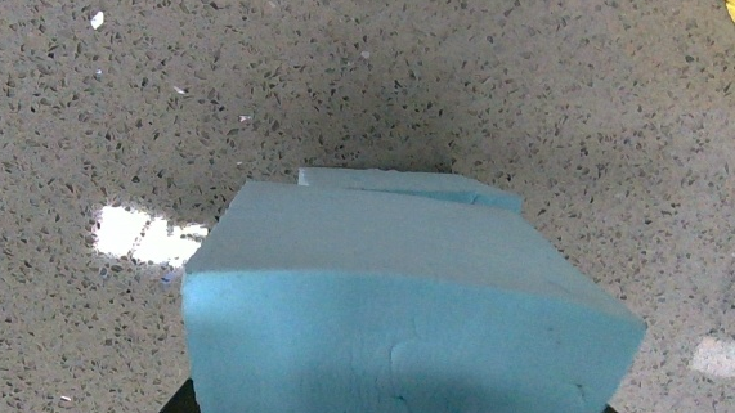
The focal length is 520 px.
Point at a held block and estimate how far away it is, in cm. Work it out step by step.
Location: (407, 359)
Edges: (189, 358), (632, 358)
Span in the image = 632 − 189 = 443 px
Actual span ≈ 5.9 cm
Depth = focal length × actual span / span in the image = 520 × 5.9 / 443 = 6.9 cm
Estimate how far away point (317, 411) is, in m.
0.069
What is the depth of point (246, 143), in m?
0.185
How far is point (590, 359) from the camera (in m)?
0.068
